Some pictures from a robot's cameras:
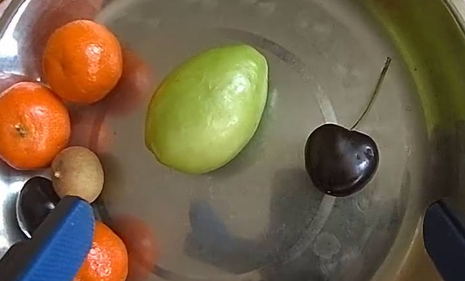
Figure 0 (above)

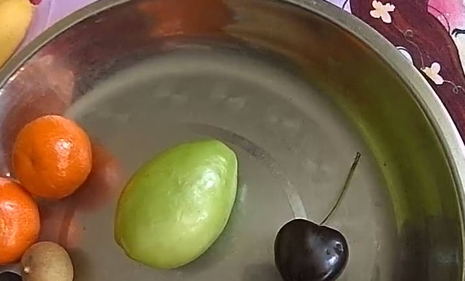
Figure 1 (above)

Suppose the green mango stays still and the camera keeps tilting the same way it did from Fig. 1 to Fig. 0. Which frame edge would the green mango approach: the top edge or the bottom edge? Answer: the top edge
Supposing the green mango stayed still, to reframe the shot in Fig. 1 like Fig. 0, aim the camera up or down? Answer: down
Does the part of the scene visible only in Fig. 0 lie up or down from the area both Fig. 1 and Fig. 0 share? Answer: down
